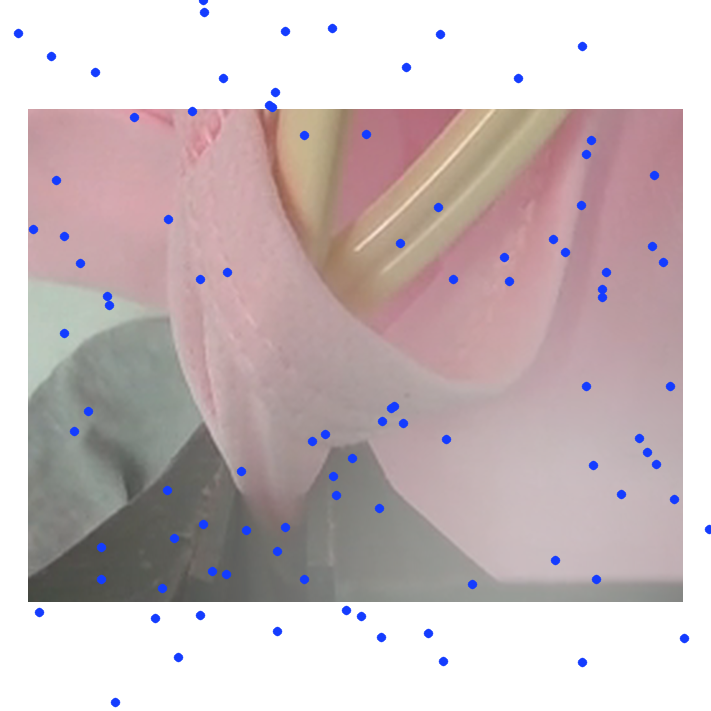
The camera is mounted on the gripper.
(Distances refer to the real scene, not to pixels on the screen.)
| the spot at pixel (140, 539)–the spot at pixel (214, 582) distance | 1cm |
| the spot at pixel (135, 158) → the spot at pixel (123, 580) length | 25cm |
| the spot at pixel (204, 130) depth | 11cm |
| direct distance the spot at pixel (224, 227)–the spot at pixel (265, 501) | 3cm |
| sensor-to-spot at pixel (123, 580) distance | 8cm |
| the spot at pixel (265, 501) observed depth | 12cm |
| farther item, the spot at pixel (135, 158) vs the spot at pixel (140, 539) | the spot at pixel (135, 158) |
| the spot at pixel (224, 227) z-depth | 10cm |
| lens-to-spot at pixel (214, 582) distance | 9cm |
